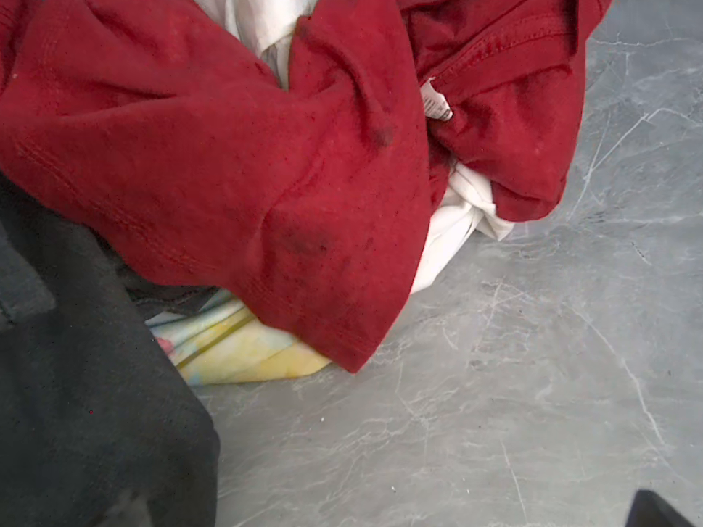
closer to camera: pixel (17, 120) or pixel (488, 122)?
Answer:
pixel (17, 120)
Pick the farther one: pixel (99, 526) or pixel (395, 255).
Answer:
pixel (395, 255)
For the log: distance between pixel (99, 526) and pixel (575, 350)?
Answer:
around 280 mm
How distant is pixel (395, 255) from pixel (351, 346)?
Answer:
around 49 mm
What's the distance from my viewpoint to pixel (416, 125)?
Answer:
around 225 mm
